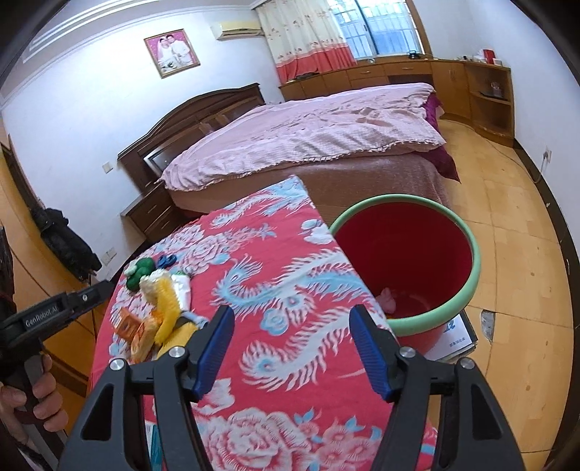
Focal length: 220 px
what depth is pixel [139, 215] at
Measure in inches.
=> Approximately 59.5 in.
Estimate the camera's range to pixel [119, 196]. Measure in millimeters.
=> It's about 1584 mm away.
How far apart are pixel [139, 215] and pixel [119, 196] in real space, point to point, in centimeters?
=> Estimated: 42.7 cm.
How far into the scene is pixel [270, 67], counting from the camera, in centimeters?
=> It's roughly 257.0 cm from the lens.
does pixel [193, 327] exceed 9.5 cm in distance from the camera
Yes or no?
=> Yes.
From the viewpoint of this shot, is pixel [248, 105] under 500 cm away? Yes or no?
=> Yes.
